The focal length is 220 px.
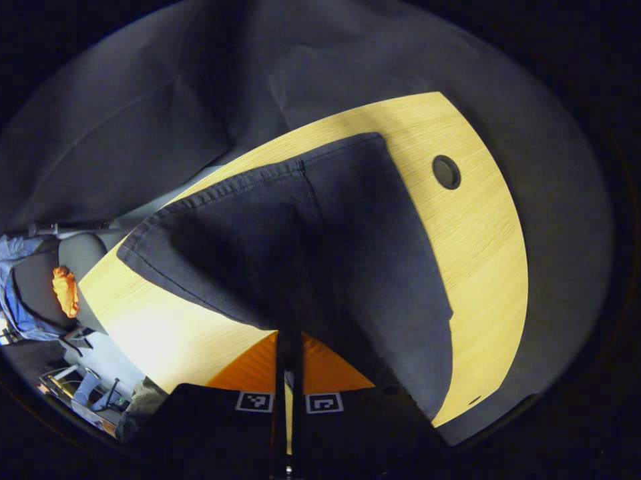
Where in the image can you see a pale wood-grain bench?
(478, 266)

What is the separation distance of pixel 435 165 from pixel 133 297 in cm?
53.3

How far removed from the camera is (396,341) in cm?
27.4

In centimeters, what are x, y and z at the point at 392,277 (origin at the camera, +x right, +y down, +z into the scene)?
(9.7, 5.5, 26.7)

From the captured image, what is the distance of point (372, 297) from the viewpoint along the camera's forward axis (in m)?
0.266

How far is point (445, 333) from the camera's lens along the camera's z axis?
28.6 centimetres

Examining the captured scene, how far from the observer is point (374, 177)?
0.261 m

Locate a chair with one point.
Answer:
[38, 279]

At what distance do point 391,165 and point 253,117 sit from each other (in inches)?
25.16

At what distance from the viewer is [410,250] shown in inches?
10.57

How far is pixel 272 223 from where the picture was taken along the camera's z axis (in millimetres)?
248

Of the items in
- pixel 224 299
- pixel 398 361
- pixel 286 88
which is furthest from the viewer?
pixel 286 88

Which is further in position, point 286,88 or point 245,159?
point 286,88

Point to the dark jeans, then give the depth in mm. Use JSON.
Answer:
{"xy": [298, 253], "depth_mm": 254}

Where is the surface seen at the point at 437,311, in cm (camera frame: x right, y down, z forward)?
(18.5, 12.1, 28.0)

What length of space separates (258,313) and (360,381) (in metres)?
0.185

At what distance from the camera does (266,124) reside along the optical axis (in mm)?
695

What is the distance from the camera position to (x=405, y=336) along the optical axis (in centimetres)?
27.5

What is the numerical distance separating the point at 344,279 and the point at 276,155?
0.653 ft
